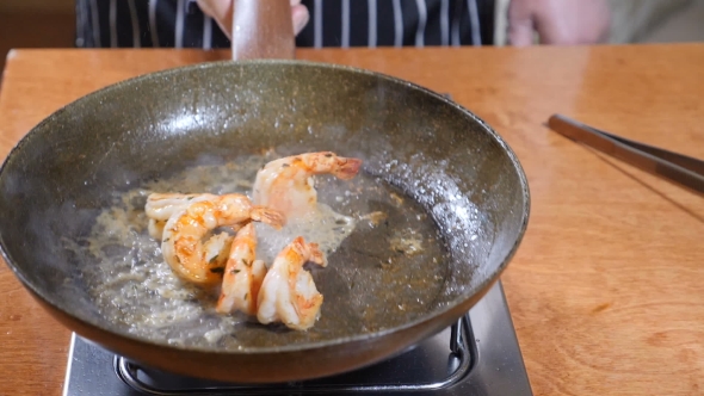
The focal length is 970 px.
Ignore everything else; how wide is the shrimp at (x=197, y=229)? about 3.7 centimetres
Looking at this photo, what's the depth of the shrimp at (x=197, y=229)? about 48.5 centimetres
